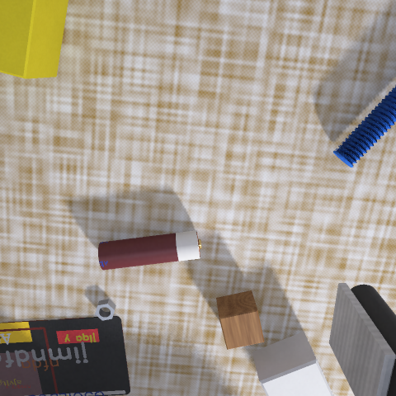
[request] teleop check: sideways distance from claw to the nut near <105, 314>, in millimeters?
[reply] 35 millimeters left
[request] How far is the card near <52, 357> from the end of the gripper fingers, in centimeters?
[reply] 16.2 centimeters
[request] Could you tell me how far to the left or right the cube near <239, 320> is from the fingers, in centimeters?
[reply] 3.6 centimeters right
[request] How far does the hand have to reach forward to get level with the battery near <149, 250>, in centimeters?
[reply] 9.3 centimeters
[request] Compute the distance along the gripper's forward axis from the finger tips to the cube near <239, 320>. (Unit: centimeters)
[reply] 8.6 centimeters
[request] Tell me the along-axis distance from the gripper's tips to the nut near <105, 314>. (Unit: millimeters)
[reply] 103 millimeters
